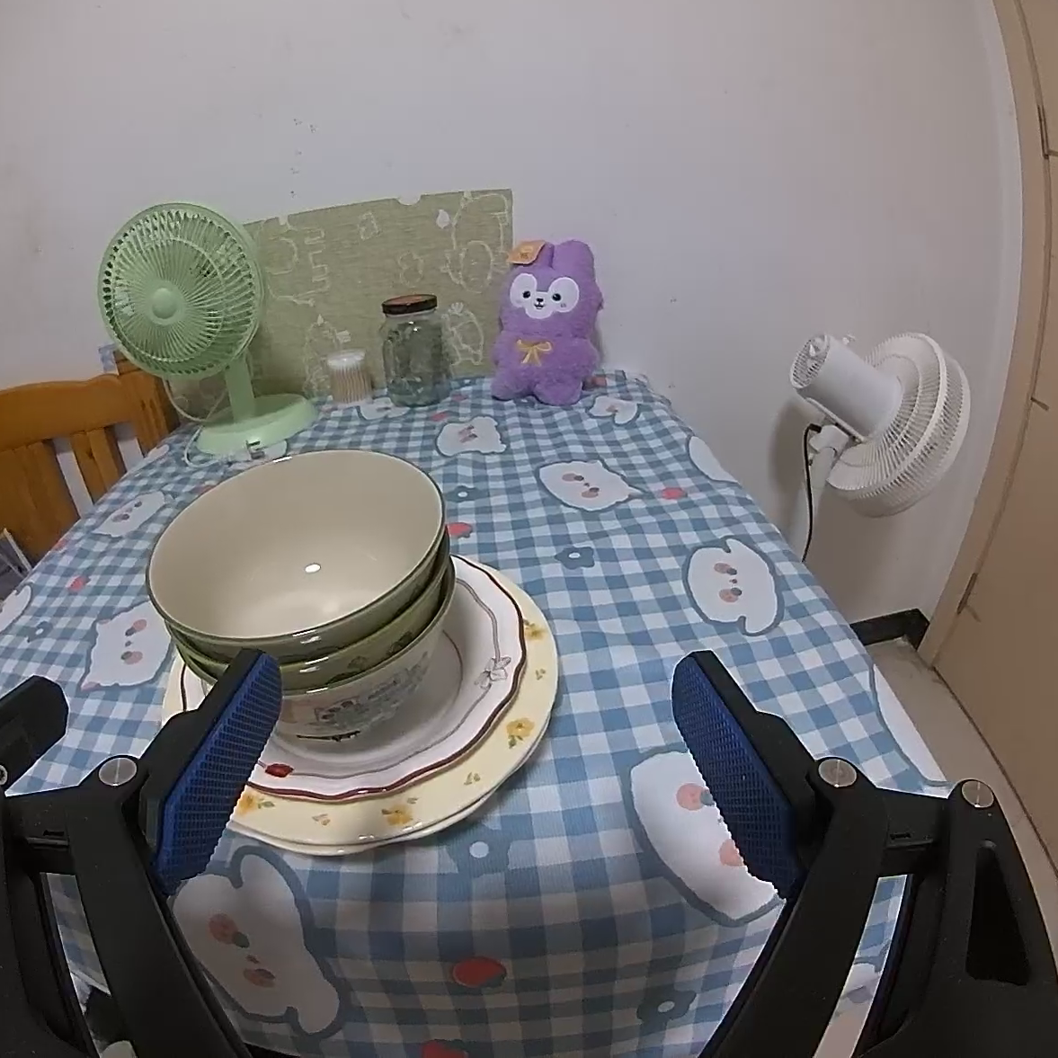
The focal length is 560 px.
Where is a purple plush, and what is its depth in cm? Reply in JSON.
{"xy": [547, 326], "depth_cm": 65.8}
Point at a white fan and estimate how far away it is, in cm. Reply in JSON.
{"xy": [884, 421], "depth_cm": 61.4}
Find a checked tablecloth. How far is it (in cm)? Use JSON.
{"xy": [624, 564], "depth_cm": 39.3}
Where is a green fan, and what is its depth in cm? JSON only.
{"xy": [183, 295], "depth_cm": 51.0}
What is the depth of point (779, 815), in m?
0.064
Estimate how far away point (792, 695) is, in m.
0.265
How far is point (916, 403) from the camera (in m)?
0.564
